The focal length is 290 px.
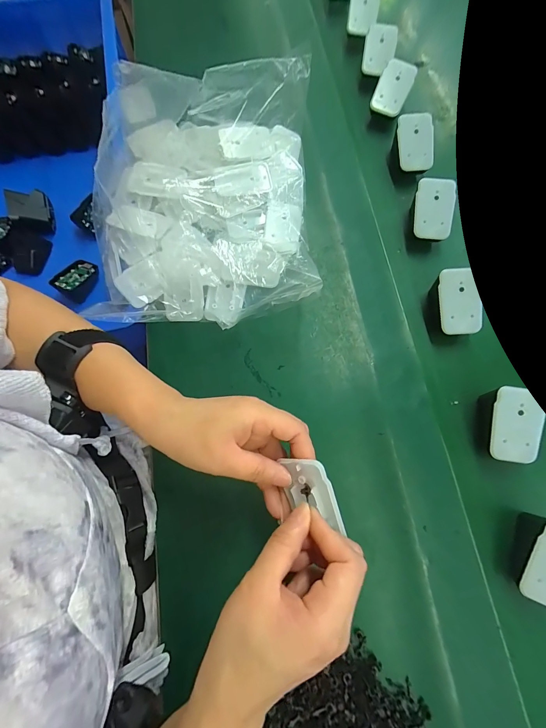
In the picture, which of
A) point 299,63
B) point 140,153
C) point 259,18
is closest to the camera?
point 299,63

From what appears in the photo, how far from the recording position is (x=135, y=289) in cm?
33.8

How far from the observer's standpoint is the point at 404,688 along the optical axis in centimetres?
24.8

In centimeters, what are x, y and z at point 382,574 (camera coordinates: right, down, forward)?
(10.1, 19.4, 27.1)

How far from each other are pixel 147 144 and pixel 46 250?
27.7 centimetres

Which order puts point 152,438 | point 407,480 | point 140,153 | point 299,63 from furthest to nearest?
point 140,153
point 299,63
point 407,480
point 152,438

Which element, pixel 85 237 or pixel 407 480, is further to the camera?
pixel 85 237

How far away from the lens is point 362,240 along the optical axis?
0.360 m

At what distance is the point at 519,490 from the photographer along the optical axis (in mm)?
287

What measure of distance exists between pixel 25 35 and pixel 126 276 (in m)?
0.515

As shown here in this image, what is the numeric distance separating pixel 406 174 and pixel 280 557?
43.6 cm

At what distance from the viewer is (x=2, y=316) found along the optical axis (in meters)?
0.228

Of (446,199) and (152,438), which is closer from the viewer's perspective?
(152,438)

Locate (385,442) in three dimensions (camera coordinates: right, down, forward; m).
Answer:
(0.114, 0.079, 0.298)

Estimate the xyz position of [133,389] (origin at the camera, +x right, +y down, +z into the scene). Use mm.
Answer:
(-108, 20, 229)

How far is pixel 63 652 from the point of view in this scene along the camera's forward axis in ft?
0.465

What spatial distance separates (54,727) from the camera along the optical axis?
0.437ft

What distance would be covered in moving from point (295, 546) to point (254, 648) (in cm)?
5.4

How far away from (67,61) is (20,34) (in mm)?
66

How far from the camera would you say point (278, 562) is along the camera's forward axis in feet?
0.607

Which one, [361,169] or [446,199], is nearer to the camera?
[446,199]

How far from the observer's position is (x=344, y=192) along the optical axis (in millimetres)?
372

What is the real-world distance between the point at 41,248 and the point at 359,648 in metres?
0.677
